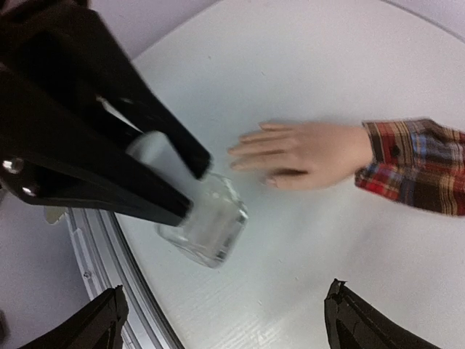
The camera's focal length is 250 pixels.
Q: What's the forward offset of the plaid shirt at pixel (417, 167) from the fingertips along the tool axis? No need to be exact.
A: 142 millimetres
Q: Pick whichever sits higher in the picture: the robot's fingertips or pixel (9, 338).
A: the robot's fingertips
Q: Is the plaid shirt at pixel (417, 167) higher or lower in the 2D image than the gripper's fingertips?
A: higher
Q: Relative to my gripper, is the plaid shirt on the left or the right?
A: right
